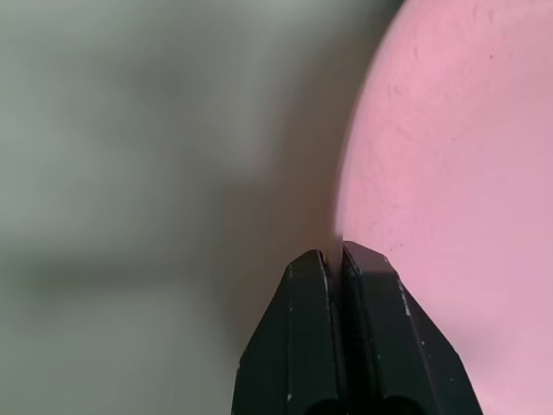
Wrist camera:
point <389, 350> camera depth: 6.3 centimetres
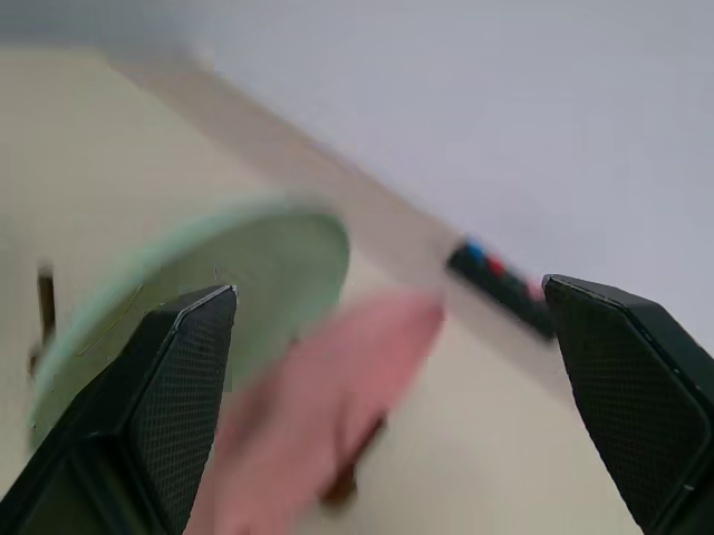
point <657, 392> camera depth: 6.4 centimetres
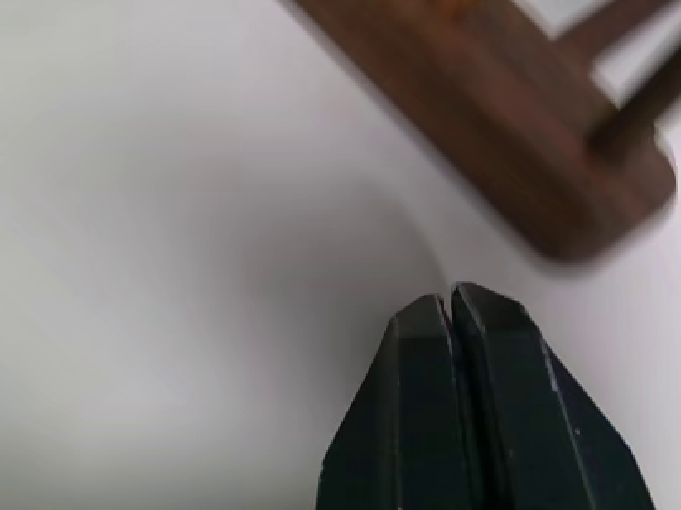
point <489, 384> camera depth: 6.7 centimetres
